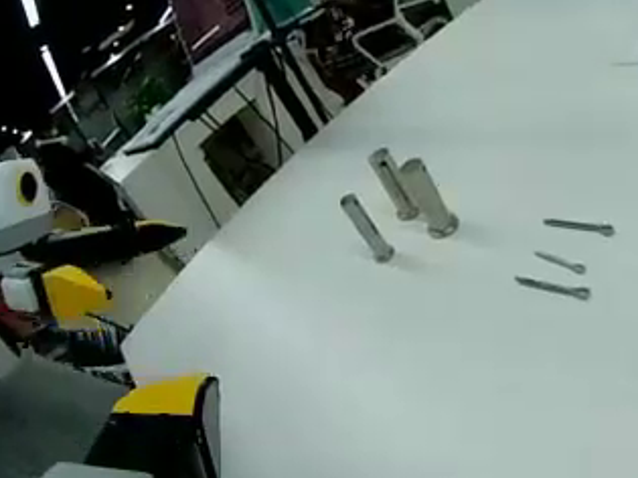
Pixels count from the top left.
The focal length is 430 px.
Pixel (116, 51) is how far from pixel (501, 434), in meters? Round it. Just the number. 5.68
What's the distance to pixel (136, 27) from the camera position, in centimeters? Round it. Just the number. 463
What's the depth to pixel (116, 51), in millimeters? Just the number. 4600
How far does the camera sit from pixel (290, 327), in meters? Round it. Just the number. 0.36
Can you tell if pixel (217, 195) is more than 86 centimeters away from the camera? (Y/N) Y
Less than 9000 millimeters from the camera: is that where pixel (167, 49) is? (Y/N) Y
